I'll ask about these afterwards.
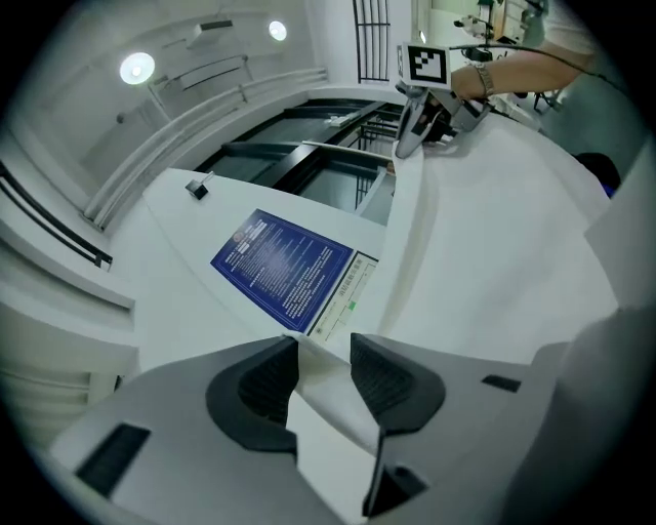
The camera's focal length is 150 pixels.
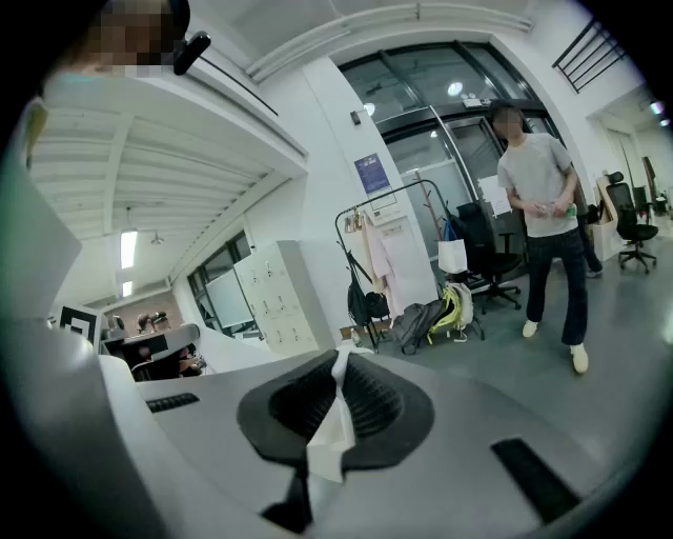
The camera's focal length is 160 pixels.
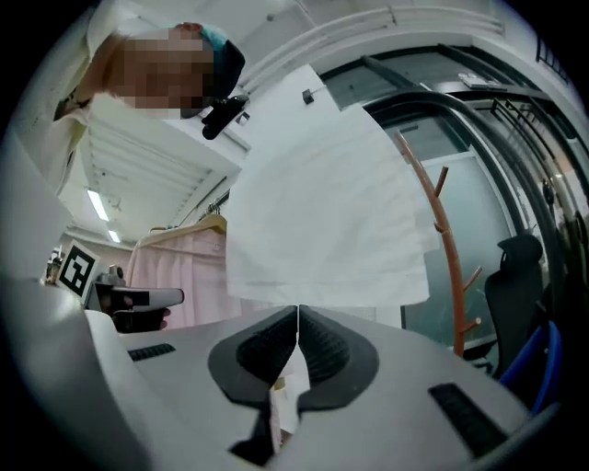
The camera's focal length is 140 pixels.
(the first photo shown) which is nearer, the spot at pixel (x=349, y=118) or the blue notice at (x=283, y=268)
blue notice at (x=283, y=268)
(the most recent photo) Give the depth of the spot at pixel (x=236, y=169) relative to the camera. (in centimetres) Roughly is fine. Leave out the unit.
130
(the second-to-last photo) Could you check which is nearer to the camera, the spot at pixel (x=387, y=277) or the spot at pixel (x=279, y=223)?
spot at pixel (x=387, y=277)
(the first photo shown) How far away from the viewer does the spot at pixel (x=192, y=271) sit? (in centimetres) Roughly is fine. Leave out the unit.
53
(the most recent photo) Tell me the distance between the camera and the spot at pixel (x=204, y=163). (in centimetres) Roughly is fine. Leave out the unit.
114
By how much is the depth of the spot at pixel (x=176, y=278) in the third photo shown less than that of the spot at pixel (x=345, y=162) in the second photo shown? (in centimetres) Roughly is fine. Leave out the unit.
146
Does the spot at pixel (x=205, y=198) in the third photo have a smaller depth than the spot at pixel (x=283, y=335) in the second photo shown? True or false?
true
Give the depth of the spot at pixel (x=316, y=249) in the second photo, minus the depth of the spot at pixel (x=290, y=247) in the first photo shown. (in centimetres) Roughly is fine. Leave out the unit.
160
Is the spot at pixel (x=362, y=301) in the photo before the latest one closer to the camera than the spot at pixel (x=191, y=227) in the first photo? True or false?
false
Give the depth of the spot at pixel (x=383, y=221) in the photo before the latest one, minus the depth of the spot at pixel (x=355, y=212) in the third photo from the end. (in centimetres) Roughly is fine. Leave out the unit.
76
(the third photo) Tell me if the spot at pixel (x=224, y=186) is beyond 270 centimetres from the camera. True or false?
false
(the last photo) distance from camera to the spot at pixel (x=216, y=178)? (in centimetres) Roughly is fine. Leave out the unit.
152
